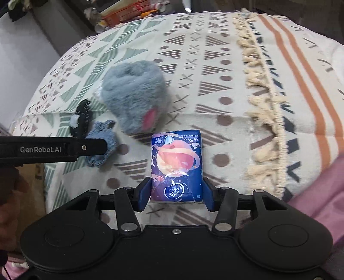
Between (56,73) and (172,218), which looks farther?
(56,73)

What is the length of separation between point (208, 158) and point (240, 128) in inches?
1.93

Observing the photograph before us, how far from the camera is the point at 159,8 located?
1.570ft

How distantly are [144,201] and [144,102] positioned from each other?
9.4 cm

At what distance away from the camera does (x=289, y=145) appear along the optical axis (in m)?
0.13

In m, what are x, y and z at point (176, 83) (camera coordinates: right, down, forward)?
(-0.001, -0.089, 0.231)

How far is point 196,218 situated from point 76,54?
0.62 metres

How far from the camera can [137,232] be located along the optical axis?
0.174 ft

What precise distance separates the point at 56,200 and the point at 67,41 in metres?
1.55

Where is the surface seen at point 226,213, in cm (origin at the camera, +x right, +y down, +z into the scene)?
(2.3, 3.3, 6.6)

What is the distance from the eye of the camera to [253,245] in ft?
0.14

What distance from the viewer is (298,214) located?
5.3 centimetres

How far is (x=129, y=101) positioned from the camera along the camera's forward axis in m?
0.15

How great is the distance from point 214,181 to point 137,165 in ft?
0.29

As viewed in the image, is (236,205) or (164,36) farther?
(164,36)

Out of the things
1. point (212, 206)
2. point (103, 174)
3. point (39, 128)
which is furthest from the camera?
point (39, 128)

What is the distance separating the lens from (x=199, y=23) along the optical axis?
1.031 feet

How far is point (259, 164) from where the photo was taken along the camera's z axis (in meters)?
0.14

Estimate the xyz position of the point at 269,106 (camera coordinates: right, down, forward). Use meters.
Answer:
(0.108, -0.041, 0.162)

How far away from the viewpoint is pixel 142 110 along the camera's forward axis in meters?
0.15

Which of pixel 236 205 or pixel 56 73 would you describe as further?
pixel 56 73

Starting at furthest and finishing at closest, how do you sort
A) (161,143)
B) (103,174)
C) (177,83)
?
(177,83), (103,174), (161,143)

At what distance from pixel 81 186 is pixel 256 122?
0.23 metres
